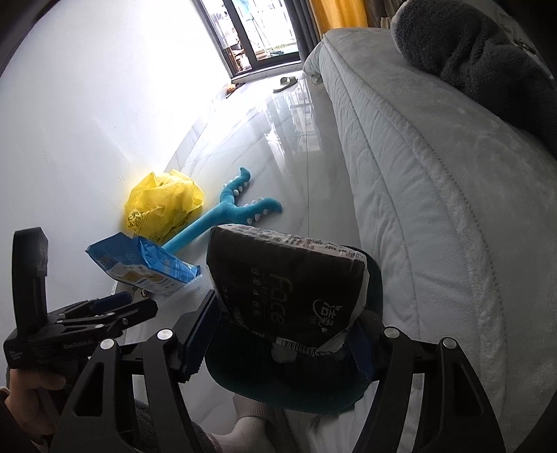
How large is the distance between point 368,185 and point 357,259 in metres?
0.207

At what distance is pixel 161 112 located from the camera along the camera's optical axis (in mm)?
903

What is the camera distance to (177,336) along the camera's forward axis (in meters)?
0.074

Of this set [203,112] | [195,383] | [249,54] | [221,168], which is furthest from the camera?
[249,54]

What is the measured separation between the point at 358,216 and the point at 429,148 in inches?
8.86

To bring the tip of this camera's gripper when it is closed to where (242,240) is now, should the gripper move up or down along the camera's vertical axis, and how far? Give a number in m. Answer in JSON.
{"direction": "up", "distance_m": 0.034}

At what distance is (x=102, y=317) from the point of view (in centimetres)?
10.9

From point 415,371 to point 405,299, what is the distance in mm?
103

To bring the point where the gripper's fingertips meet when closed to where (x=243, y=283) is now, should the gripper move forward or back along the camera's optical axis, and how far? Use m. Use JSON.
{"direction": "back", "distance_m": 0.035}

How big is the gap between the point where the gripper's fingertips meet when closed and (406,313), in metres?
0.105

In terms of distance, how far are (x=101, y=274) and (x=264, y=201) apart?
68.5 centimetres

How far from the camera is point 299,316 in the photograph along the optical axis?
88 millimetres

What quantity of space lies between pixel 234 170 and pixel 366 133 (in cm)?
73.2

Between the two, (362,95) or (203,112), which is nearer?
(362,95)

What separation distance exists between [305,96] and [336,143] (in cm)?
58.3

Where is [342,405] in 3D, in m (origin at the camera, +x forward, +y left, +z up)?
(0.175, -0.072, -0.191)

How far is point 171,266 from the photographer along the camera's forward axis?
1.783ft

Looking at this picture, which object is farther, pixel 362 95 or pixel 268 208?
pixel 268 208

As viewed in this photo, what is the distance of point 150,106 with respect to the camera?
0.819 m

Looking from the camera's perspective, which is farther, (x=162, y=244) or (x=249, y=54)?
(x=249, y=54)

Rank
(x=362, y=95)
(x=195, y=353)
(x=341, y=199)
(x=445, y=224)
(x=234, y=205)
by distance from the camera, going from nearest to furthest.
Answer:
(x=195, y=353)
(x=445, y=224)
(x=362, y=95)
(x=341, y=199)
(x=234, y=205)

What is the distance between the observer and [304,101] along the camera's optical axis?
3.596 feet

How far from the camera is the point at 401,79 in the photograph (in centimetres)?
20.2

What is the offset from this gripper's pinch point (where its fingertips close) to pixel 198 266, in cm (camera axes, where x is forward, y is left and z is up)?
(54.9, 26.5, -6.8)

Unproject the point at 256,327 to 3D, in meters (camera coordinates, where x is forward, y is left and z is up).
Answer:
(0.105, 0.011, -0.048)

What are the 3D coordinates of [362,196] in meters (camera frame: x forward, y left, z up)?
(0.293, -0.124, 0.057)

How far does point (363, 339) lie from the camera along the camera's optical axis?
0.076 metres
